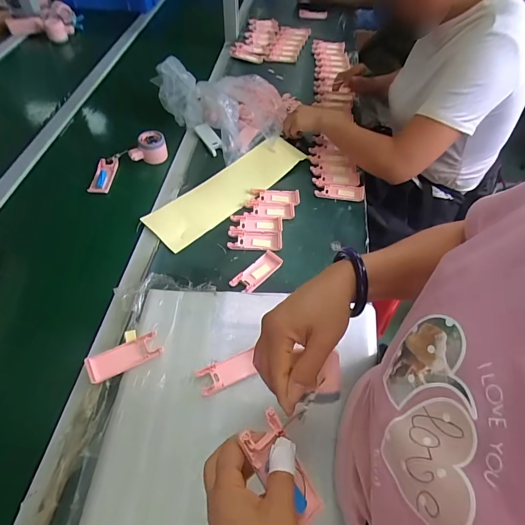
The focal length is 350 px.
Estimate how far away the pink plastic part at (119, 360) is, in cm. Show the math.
Edges: (88, 377), (161, 347)
Actual size ≈ 11.9 cm
Apparent size = √((161 - 88)² + (377 - 347)²) = 79 px
Depth = focal length × actual size / apparent size = 350 × 11.9 / 79 = 52.7 cm
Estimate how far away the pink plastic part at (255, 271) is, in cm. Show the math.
Edges: (232, 287), (273, 252)
Actual size ≈ 10.0 cm
Apparent size = √((273 - 232)² + (287 - 252)²) = 54 px
Depth = focal length × actual size / apparent size = 350 × 10.0 / 54 = 64.8 cm
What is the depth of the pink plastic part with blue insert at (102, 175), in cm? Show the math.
Edges: (112, 156), (96, 193)
Actual size ≈ 8.8 cm
Apparent size = √((112 - 96)² + (193 - 156)²) = 40 px
Depth = focal length × actual size / apparent size = 350 × 8.8 / 40 = 77.0 cm
